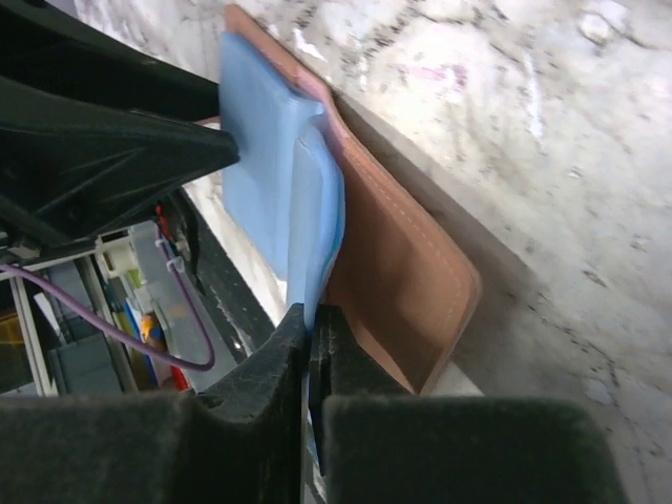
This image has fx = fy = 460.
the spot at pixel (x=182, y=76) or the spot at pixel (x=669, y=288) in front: The spot at pixel (x=669, y=288)
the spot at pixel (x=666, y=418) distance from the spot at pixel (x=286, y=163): 13.3 centimetres
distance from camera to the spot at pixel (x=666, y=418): 8.7 centimetres
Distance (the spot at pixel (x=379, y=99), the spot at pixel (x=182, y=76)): 10.3 centimetres
